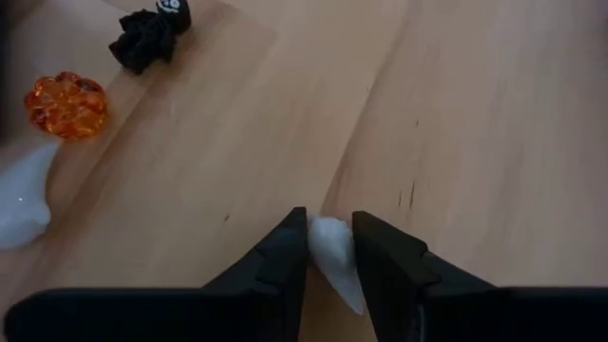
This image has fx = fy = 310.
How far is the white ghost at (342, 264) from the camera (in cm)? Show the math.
True span ≈ 1.1 cm
Opposite edges: (320, 268), (354, 262)
Span in the image = sqrt((354 - 320)^2 + (268 - 262)^2) = 35 px
Distance = focal length * true span / span in the image = 310 * 1.1 / 35 = 9.7 cm
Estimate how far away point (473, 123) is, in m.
0.119
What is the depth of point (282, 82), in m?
0.112
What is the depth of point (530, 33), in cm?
13.6
